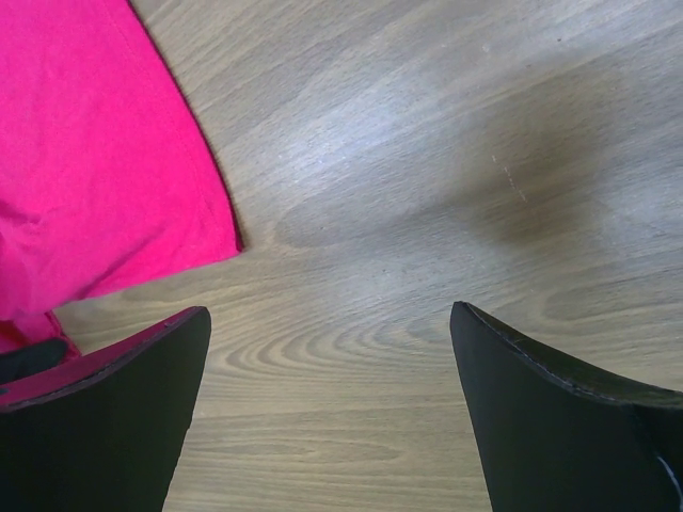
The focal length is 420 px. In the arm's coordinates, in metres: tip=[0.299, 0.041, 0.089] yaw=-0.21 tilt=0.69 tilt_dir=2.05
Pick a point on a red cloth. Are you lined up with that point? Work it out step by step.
Red cloth: pixel (114, 203)
Spot straight below the gripper: (393, 259)
Error right in the image ≈ -0.192 m
Error up in the image ≈ 0.011 m
Image right, in the arm's axes = (cos(yaw), sin(yaw)) = (cos(-0.21), sin(-0.21)) = (0.978, -0.208)
Image up, in the arm's axes = (-sin(yaw), cos(yaw)) = (0.208, 0.978)
Move = error right × image right + error up × image up = -0.192 × (0.978, -0.208) + 0.011 × (0.208, 0.978) = (-0.185, 0.051) m
Goal = tip + move = (0.299, 0.041) + (-0.185, 0.051) = (0.114, 0.092) m
Length of the move = √((-0.185)² + 0.051²) = 0.192 m
Lined up (within 0.02 m)? 0.192 ≥ 0.02, so no
